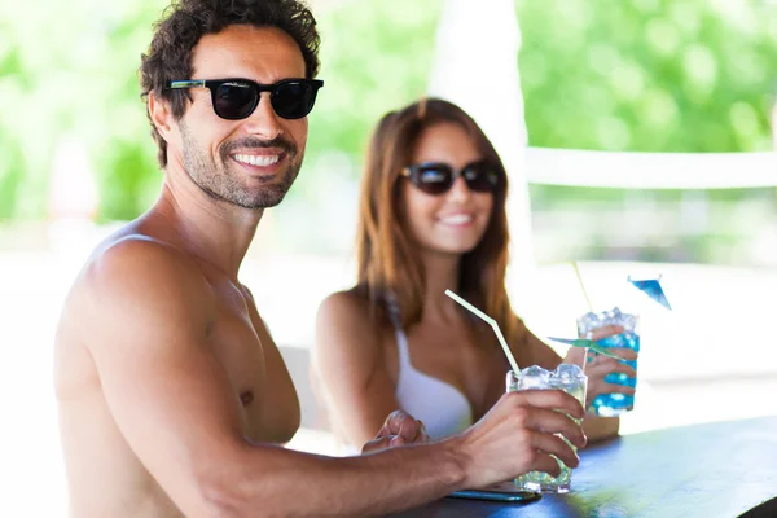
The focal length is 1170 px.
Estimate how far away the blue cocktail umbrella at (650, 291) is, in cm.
231.2
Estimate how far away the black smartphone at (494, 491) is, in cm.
200.4
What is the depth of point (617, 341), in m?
2.400
